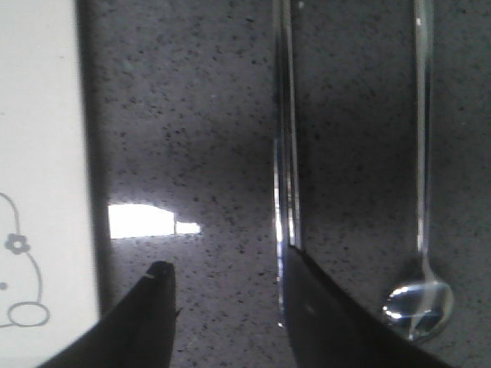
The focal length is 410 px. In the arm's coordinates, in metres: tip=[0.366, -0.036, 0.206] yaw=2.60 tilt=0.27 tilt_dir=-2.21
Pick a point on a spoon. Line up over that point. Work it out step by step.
Spoon: pixel (418, 308)
Spot straight below the gripper: (228, 225)
Gap right in the image ≈ 0.095 m
Gap up in the image ≈ -0.046 m
Image right, in the arm's axes = (cos(yaw), sin(yaw)) = (cos(2.60), sin(2.60)) = (-0.857, 0.516)
Image up, in the arm's axes = (-sin(yaw), cos(yaw)) = (-0.516, -0.857)
Move = gap right × image right + gap up × image up = 0.095 × (-0.857, 0.516) + (-0.046) × (-0.516, -0.857) = (-0.058, 0.088) m
New position = tip + move = (0.366, -0.036) + (-0.058, 0.088) = (0.308, 0.052) m
Distance to move = √((-0.058)² + 0.088²) = 0.105 m
Lined up already (within 0.02 m)? 0.105 ≥ 0.02, so no
